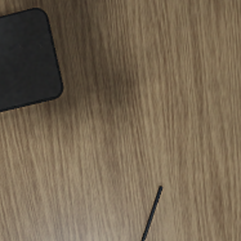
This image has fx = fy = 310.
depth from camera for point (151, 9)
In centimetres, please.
26.9cm
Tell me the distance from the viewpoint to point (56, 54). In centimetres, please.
25.2cm
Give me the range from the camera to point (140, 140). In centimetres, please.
27.0cm
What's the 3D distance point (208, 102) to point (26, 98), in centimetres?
14.8cm
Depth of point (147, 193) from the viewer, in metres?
0.272m
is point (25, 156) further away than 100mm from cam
yes
